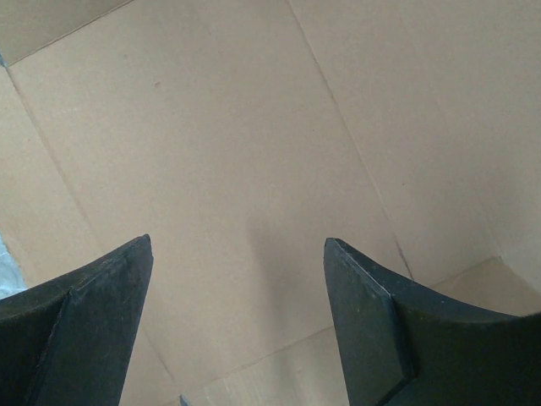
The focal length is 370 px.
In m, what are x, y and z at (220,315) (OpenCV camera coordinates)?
(-0.035, 0.077, 0.253)

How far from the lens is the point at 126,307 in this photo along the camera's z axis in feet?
0.385

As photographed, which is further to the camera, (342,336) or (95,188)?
(95,188)

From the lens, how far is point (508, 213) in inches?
9.94

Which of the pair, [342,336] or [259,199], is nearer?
[342,336]

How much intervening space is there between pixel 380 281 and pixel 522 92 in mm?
219

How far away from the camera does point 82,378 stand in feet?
0.285

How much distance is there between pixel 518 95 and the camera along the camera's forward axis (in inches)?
9.59

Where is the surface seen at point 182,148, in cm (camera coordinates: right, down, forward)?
(-5.8, -3.6, 23.8)

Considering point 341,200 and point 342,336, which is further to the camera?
point 341,200

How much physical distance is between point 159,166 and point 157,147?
0.48 inches

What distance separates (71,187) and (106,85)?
71 mm

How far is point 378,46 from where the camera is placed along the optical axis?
23.5 cm

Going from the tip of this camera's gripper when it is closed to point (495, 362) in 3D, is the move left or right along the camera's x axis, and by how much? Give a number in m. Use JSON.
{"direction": "right", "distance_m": 0.044}

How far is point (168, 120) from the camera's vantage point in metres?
0.236

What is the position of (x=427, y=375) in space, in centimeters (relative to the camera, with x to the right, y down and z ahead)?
(2.7, 3.0, 6.5)

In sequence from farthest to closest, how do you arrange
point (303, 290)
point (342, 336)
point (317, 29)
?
point (303, 290) → point (317, 29) → point (342, 336)

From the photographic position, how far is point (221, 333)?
25.4cm

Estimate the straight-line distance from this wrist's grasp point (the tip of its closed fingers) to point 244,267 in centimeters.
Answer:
10.4

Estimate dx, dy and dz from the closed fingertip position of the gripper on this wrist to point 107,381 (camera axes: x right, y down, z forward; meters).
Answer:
(-0.033, 0.033, -0.047)

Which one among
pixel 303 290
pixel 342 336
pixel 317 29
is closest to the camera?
pixel 342 336

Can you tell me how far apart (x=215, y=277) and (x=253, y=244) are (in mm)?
35

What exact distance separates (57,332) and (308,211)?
186mm

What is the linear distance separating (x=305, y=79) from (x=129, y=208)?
14.3cm

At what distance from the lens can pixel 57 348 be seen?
0.246ft

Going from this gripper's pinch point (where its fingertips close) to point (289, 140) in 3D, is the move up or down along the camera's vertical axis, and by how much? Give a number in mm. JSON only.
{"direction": "up", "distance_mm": 59}

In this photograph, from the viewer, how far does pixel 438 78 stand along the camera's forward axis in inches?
9.43
